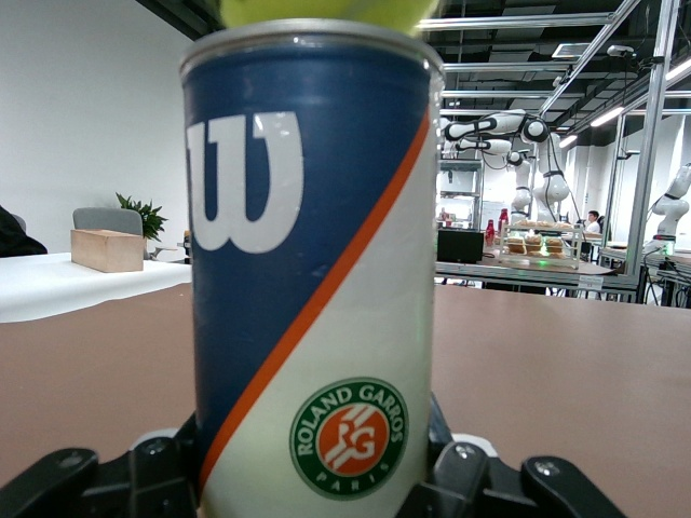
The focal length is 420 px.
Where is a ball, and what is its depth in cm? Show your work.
Pixel: (400, 18)
Edge pixels: (221, 17), (423, 17)
Size in the image = 423 - 221 = 202 px
Actual size: about 4.9 cm
Depth = focal length * actual size / size in the image = 420 * 4.9 / 202 = 10.2 cm
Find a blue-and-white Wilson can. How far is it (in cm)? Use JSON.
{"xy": [310, 113], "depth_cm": 8.1}
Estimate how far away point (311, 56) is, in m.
0.080
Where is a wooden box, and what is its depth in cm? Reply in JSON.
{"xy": [104, 250], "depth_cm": 104.0}
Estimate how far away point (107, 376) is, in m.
0.408
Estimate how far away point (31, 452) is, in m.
0.280
